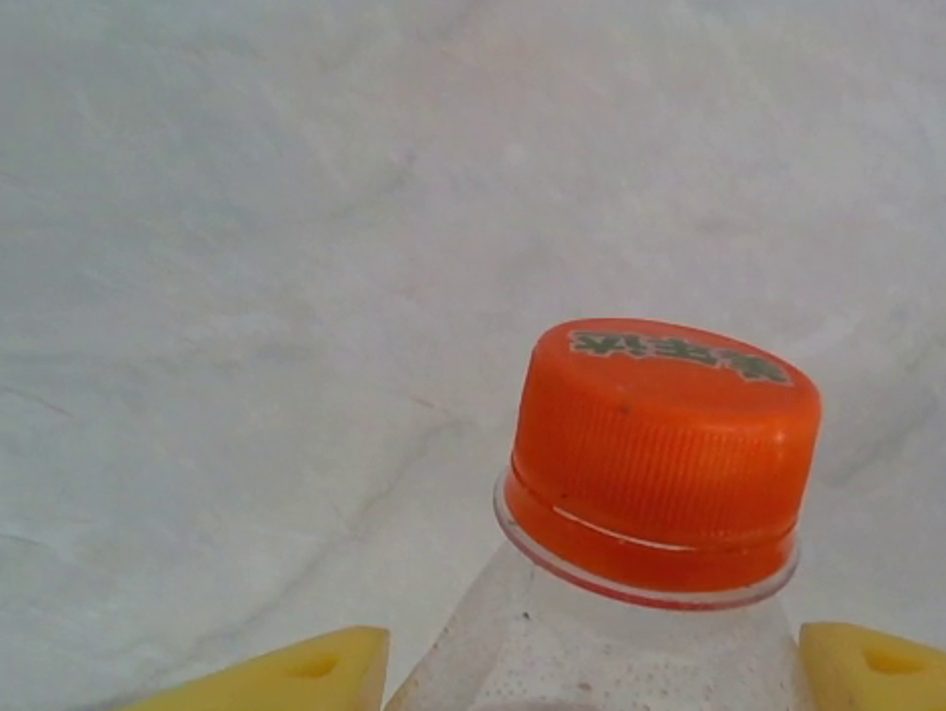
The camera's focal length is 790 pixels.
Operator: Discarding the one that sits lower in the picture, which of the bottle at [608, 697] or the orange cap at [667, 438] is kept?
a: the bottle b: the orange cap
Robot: b
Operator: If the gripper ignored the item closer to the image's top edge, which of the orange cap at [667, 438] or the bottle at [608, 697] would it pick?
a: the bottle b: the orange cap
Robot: a
